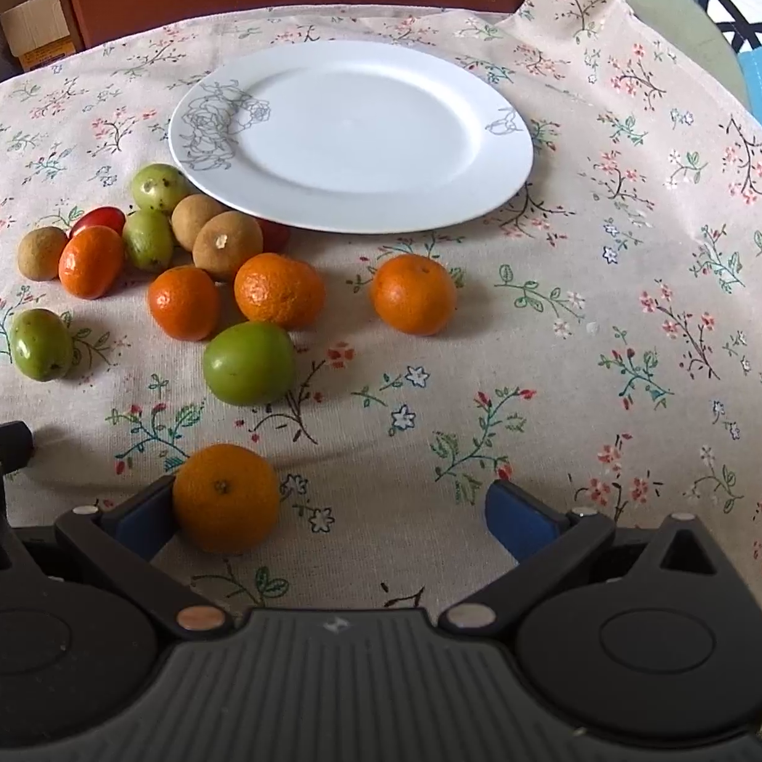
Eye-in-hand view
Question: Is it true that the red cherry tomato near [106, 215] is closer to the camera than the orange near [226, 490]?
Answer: no

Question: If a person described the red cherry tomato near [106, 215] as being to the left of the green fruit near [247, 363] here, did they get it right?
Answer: yes

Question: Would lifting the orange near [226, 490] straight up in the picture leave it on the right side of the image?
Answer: no

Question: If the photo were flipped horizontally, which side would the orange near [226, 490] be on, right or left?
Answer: right

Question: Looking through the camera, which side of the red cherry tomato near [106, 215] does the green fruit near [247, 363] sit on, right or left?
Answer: right

